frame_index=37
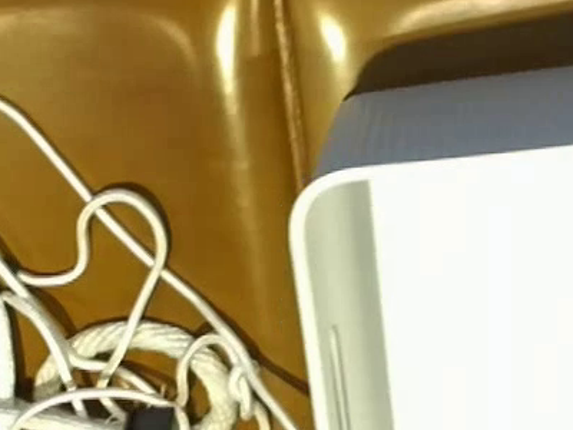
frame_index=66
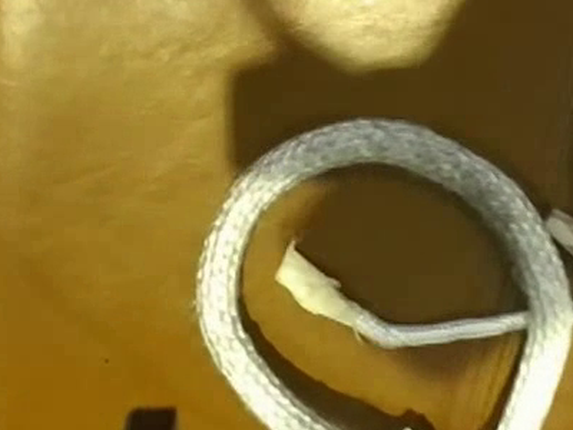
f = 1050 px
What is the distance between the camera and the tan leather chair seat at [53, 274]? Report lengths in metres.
0.37 m.
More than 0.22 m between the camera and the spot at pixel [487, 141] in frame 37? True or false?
True.
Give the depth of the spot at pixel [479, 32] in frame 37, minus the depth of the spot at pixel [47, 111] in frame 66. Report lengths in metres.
0.22 m.
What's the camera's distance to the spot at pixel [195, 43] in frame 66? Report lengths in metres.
0.34 m.
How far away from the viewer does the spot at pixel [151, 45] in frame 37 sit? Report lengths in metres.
0.59 m.
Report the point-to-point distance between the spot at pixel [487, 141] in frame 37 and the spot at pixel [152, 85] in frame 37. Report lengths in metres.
0.23 m.
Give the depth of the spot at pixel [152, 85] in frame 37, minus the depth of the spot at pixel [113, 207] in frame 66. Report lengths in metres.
0.24 m.
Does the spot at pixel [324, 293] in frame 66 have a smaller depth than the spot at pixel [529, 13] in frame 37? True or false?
True.
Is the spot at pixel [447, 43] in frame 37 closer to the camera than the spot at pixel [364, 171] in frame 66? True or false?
False.
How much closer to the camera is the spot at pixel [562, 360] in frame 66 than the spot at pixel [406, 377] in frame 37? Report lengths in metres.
0.30 m.
